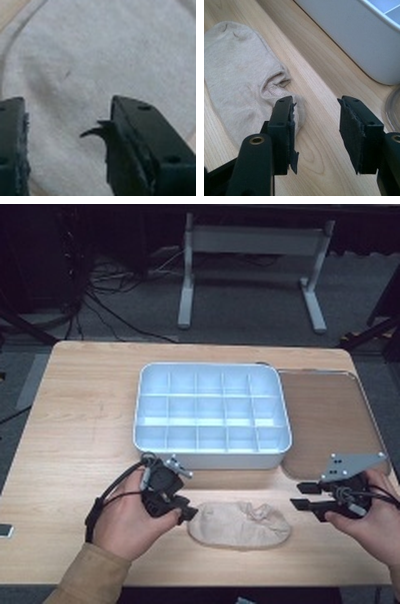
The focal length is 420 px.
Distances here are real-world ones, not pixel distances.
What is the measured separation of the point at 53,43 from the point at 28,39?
0.035ft

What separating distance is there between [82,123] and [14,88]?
0.100 ft

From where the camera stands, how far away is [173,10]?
0.203m

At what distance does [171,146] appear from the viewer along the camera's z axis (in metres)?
0.089

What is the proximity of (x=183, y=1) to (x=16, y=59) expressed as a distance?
86mm

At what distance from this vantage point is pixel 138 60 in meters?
0.189

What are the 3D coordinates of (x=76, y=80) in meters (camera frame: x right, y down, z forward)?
(-0.009, -0.007, 0.175)

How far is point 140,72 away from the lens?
0.188 metres

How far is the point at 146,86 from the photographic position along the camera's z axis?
18.7 centimetres

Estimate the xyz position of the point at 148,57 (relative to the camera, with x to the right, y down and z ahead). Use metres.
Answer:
(0.021, -0.017, 0.191)

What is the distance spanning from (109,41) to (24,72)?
0.041 meters

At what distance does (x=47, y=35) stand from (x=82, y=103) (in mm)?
32

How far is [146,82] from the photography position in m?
0.187

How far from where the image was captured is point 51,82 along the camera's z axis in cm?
17.1

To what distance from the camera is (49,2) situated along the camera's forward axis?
0.181 meters

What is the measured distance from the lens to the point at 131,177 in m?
0.093

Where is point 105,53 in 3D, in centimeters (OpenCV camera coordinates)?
(0.3, -1.9, 18.4)

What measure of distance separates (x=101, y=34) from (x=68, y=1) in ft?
0.065
